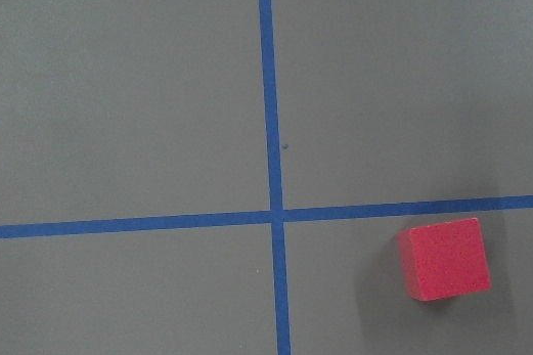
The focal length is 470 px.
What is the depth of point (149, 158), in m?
0.378
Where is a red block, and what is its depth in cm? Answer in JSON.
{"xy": [443, 254], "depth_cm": 32.7}
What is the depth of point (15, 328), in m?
0.368
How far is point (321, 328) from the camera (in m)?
0.371
